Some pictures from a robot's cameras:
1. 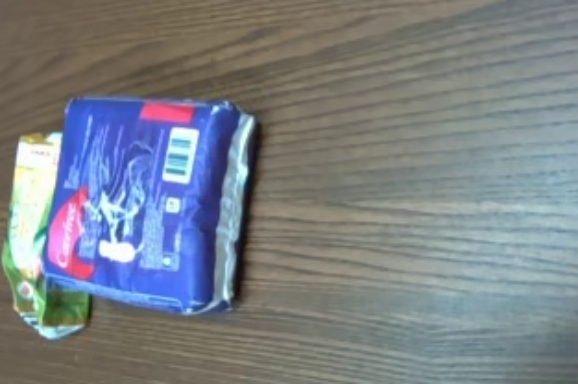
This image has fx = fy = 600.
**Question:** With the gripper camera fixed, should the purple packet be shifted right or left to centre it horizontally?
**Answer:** right

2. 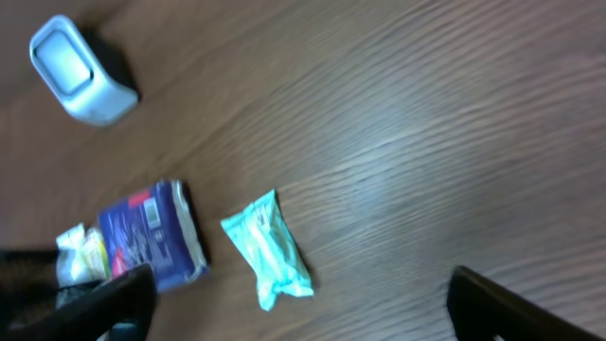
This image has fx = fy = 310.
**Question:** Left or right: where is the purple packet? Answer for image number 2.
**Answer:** left

